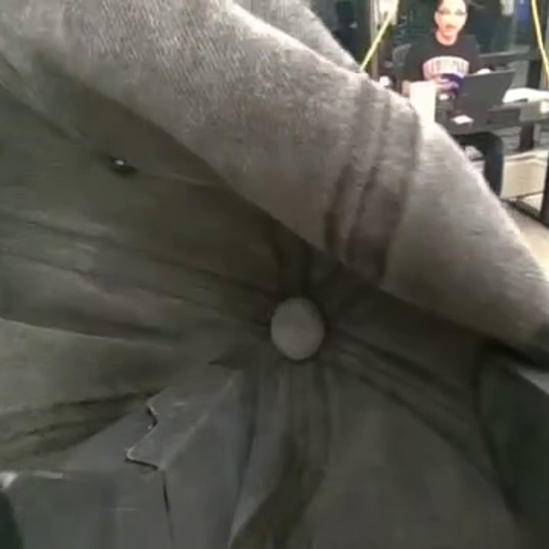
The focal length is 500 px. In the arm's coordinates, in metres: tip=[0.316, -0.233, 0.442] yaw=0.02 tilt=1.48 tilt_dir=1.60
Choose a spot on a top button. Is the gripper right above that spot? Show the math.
Top button: at (296, 325)
Going straight down, the gripper lands at: (376, 358)
Offset right in the image ≈ -0.017 m
Offset up in the image ≈ 0.000 m
Image right, in the arm's axes = (cos(yaw), sin(yaw)) = (cos(0.02), sin(0.02)) = (1.000, 0.020)
Image up, in the arm's axes = (-sin(yaw), cos(yaw)) = (-0.020, 1.000)
Move = offset right × image right + offset up × image up = -0.017 × (1.000, 0.020) + 0.000 × (-0.020, 1.000) = (-0.017, 0.000) m
Target = tip + move = (0.316, -0.233) + (-0.017, 0.000) = (0.299, -0.233) m
Length of the move = √((-0.017)² + 0.000²) = 0.017 m
Lined up (within 0.02 m)? 0.017 < 0.02, so yes
